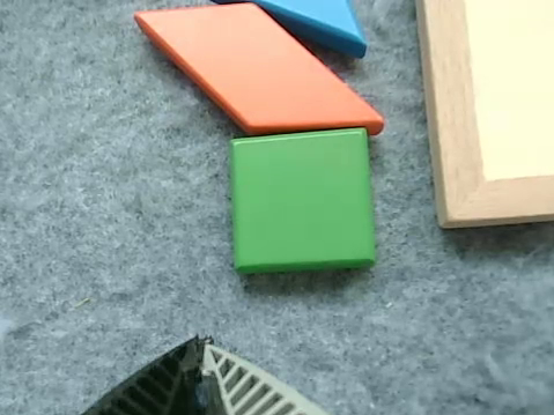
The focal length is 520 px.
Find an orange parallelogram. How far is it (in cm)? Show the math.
Location: (257, 67)
Edge pixels: (223, 110), (290, 36)
Size in the image = √((290 - 223)² + (110 - 36)²) = 100 px
Real size ≈ 2.6 cm
Depth = focal length · real size / size in the image = 520 · 2.6 / 100 = 13.5 cm
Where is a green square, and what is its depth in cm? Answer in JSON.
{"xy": [303, 199], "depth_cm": 13.0}
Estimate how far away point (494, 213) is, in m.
0.124
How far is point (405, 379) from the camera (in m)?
0.130
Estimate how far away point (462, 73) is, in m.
0.130
